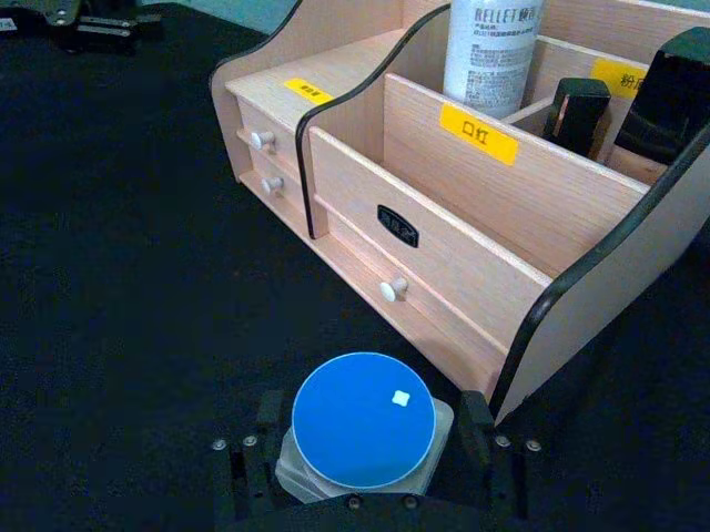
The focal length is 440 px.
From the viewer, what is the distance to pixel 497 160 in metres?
0.220

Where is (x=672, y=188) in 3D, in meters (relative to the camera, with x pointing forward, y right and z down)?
(0.162, 0.120, -0.029)

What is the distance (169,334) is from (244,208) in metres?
0.122

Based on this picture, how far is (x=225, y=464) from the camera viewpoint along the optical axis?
0.126 metres

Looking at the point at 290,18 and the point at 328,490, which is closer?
the point at 328,490

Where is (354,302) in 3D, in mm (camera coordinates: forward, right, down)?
(275, 1, 23)

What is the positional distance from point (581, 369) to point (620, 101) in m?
0.138

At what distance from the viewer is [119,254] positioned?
313 mm

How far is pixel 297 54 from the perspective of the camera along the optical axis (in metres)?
0.337

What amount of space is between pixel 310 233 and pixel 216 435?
5.53 inches

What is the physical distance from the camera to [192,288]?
11.30 inches

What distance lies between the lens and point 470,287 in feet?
0.631

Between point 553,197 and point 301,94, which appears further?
point 301,94

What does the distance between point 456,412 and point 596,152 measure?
152 millimetres

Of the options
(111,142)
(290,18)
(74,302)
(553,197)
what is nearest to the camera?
(553,197)

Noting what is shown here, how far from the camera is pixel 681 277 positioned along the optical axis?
0.880 ft

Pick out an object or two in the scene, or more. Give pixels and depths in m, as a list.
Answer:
- tiered storage box [444,255]: 0.197 m
- white capped bottle [494,50]: 0.211 m
- blue lid [365,419]: 0.159 m

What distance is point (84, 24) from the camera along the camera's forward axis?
31.9 centimetres
